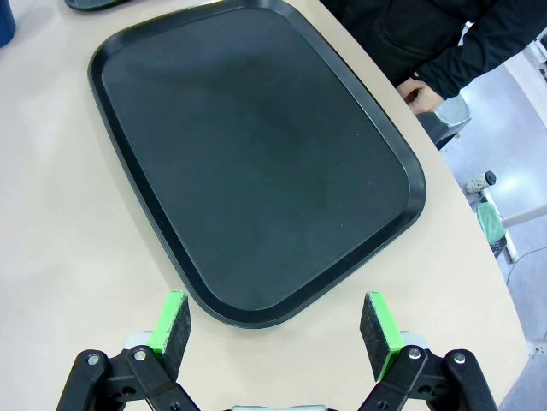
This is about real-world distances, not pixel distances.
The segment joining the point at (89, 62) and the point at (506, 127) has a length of 250.9 cm.
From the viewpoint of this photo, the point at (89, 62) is 27.2 cm away.
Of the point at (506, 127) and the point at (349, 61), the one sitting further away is the point at (506, 127).
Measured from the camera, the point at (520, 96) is 201.9 cm away.
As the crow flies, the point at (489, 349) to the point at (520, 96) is 291.6 cm.
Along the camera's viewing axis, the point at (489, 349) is 28.7 cm out.
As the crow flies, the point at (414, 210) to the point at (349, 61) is 20.5 cm.
